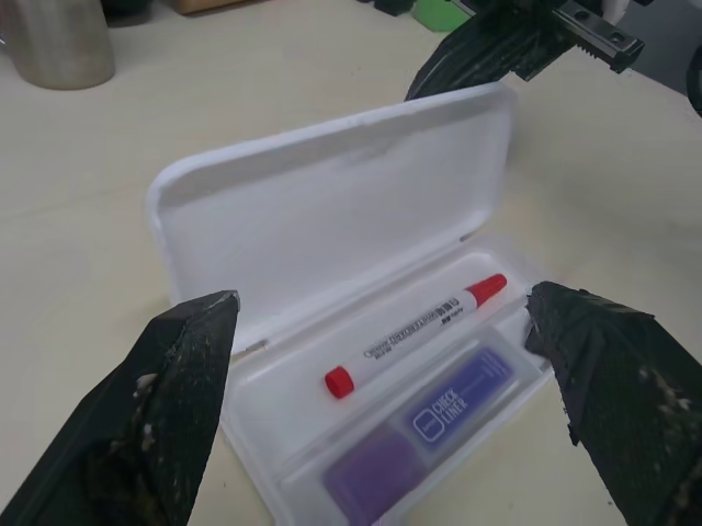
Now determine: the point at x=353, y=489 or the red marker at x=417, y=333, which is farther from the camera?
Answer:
The red marker at x=417, y=333
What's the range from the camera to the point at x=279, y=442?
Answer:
Approx. 18.7 centimetres
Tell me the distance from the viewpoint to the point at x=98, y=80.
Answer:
Approx. 34.9 centimetres
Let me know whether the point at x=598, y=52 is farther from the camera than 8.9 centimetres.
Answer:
Yes
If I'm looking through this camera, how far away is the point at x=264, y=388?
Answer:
Approx. 20.2 centimetres
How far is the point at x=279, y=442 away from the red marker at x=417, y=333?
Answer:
Approx. 8.7 centimetres
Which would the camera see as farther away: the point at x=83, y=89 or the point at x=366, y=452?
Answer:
The point at x=83, y=89
